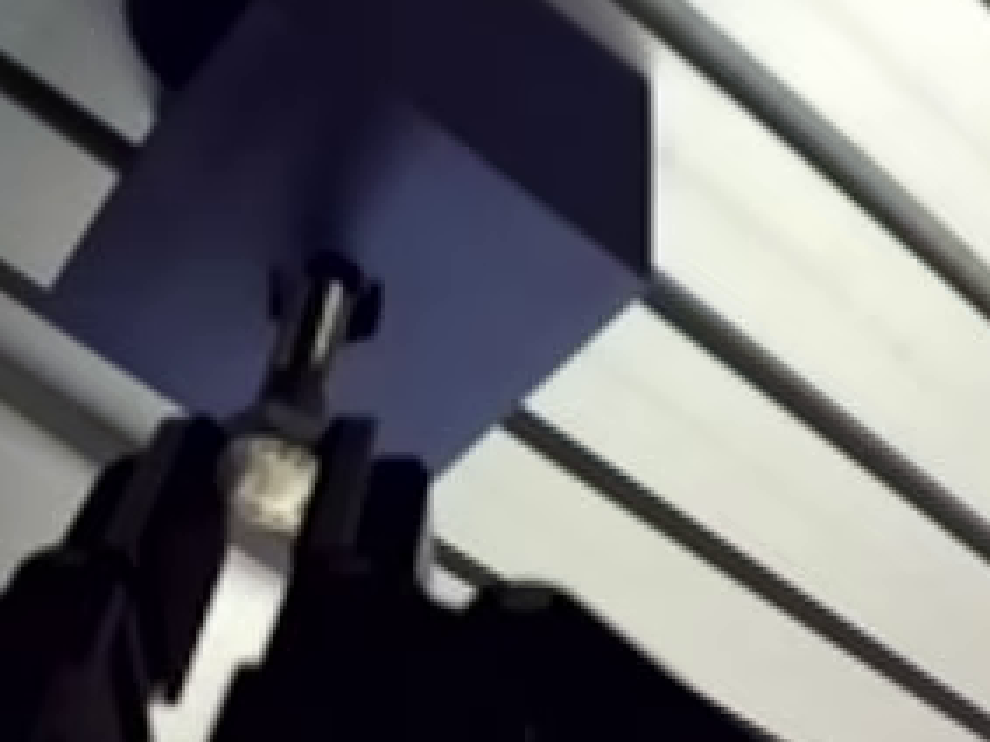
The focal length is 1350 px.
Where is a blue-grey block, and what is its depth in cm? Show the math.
Location: (407, 120)
Endpoints: (164, 108), (644, 237)
Size in the image = sqrt((644 - 164)**2 + (237 - 108)**2) = 497 px
Real size ~ 7.8 cm
Distance from the camera = focal length * real size / size in the image = 1350 * 7.8 / 497 = 21.2 cm
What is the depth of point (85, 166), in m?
0.29
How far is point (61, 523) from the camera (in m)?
0.34
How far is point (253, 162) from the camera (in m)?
0.20
